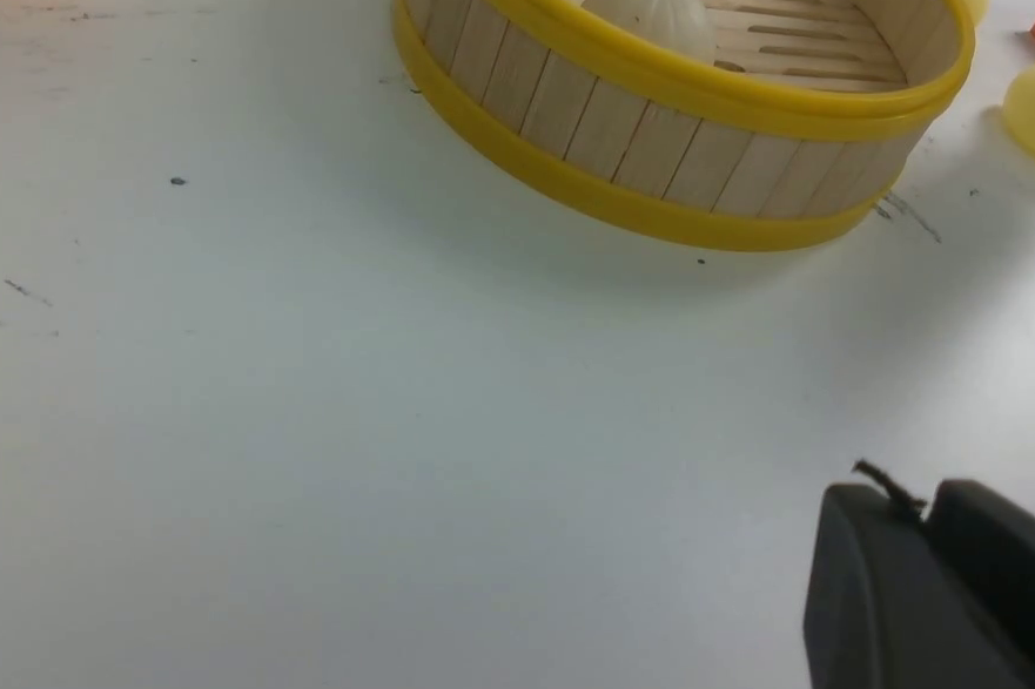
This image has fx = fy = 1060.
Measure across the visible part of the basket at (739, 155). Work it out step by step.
True size: about 21.5 cm
Edges: (402, 55), (970, 55)
Apparent size = 970 - 402 = 568 px
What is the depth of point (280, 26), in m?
0.401
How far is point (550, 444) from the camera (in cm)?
30.0
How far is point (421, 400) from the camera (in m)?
0.298
